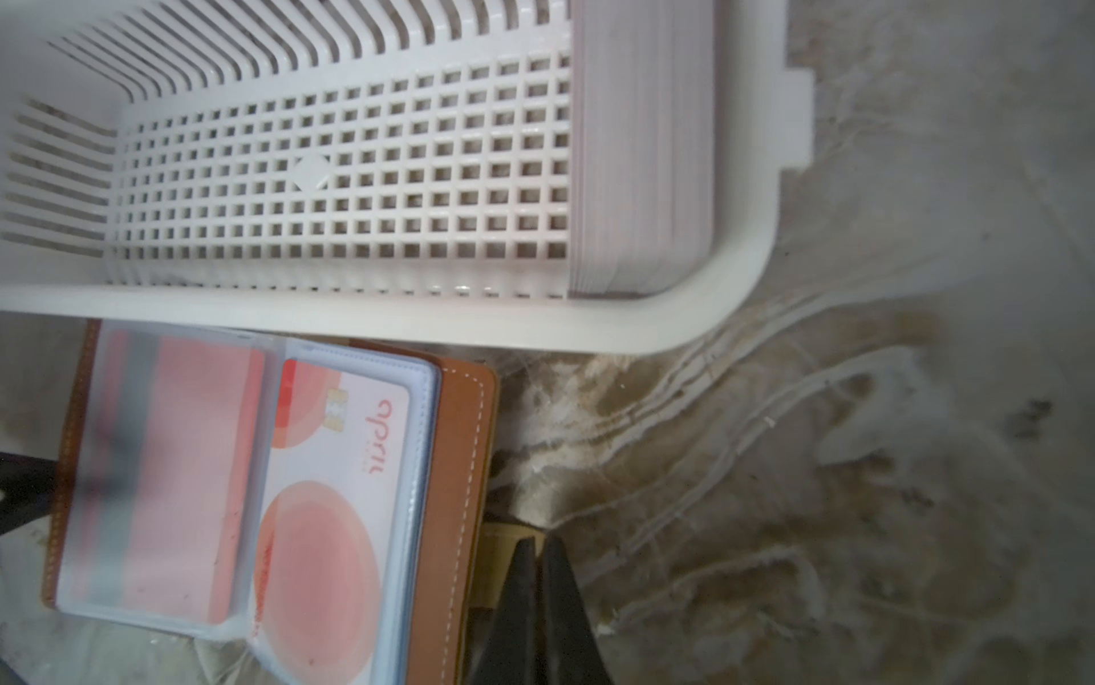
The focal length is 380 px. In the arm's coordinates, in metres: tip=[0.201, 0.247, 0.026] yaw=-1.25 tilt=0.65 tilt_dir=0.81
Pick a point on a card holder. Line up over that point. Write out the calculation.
Card holder: at (462, 474)
Spot straight below the gripper: (550, 539)
Error right in the image ≈ -0.018 m
Error up in the image ≈ 0.018 m
Image right, in the arm's axes = (cos(yaw), sin(yaw)) = (cos(-1.25), sin(-1.25)) = (0.315, -0.949)
Image up, in the arm's axes = (-sin(yaw), cos(yaw)) = (0.949, 0.315)
Move = error right * image right + error up * image up = -0.018 * (0.315, -0.949) + 0.018 * (0.949, 0.315) = (0.011, 0.023) m
New position = tip + move = (0.201, 0.247) + (0.011, 0.023) = (0.212, 0.270) m
Length of the move = sqrt(0.011^2 + 0.023^2) = 0.025 m
Lined up before moving (within 0.02 m)? 0.025 >= 0.02, so no
